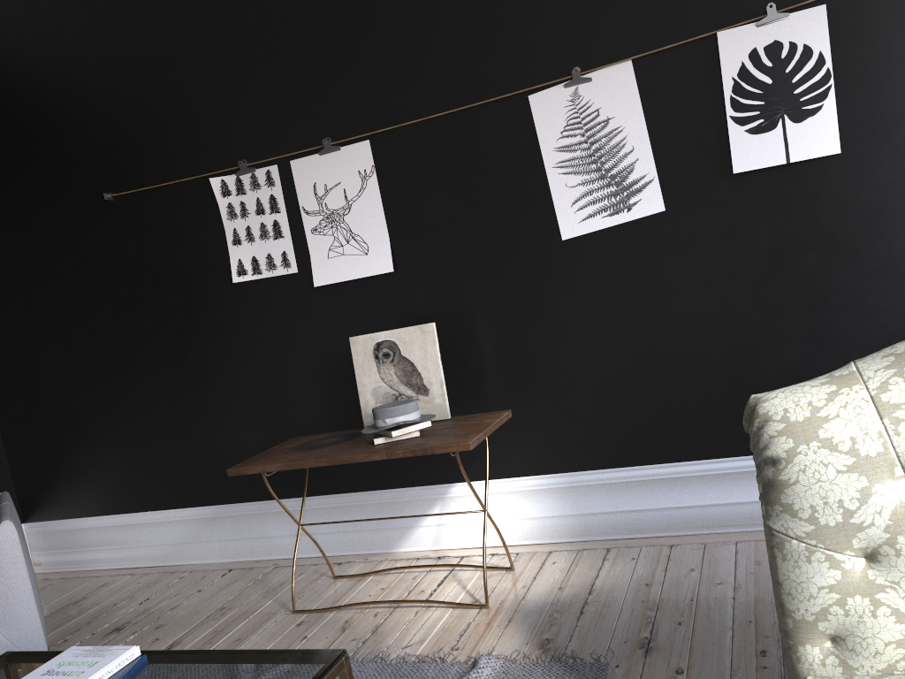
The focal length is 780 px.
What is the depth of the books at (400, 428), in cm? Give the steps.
Edge pixels: (362, 433), (431, 422)
Real span ~ 30.4 cm
Span in pixels = sqrt((431 - 362)**2 + (433 - 422)**2) = 70 px
Distance = focal length * real span / span in pixels = 780 * 30.4 / 70 = 338.7 cm
